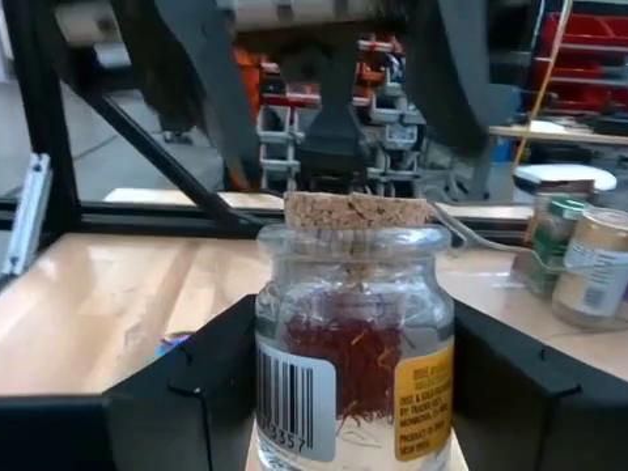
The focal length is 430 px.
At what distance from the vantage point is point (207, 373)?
0.064m

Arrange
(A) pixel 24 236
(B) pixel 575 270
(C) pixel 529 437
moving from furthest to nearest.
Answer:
(A) pixel 24 236 > (B) pixel 575 270 > (C) pixel 529 437

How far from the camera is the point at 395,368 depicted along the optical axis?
2.92 inches

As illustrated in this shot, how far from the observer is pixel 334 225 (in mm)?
77

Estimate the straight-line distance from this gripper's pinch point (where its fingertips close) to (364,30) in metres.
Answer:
0.115

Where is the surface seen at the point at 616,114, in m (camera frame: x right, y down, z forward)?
(1.590, -0.635, 2.244)

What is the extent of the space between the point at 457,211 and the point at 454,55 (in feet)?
2.006

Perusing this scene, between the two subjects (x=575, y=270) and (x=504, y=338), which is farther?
(x=575, y=270)

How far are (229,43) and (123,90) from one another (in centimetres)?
7.4

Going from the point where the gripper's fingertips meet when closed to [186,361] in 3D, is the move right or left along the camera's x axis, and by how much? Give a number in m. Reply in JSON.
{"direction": "left", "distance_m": 0.028}

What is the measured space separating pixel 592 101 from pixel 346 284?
162.16 inches

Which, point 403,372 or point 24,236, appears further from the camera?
point 24,236

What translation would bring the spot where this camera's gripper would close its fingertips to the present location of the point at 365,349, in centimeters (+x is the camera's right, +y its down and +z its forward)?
(0.1, 0.1, -3.6)

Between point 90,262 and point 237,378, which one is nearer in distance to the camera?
point 237,378

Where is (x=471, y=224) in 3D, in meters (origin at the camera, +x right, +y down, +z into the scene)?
(0.237, -0.017, 0.641)

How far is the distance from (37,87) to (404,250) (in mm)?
552

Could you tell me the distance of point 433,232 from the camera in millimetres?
84

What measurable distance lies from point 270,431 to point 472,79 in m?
0.105

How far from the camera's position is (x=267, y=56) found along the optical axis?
171 mm

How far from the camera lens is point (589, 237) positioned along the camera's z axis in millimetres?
416

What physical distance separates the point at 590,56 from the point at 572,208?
4046 millimetres

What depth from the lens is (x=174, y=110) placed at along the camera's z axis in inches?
6.09

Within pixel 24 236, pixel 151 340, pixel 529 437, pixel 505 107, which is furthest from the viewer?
pixel 505 107

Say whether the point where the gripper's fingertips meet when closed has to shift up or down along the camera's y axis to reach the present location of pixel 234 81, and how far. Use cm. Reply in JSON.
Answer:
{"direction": "up", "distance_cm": 6.0}

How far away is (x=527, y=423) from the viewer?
0.064m

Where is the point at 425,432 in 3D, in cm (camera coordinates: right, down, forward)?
(2.0, 3.6, 7.7)

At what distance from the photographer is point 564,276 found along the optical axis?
0.442 meters
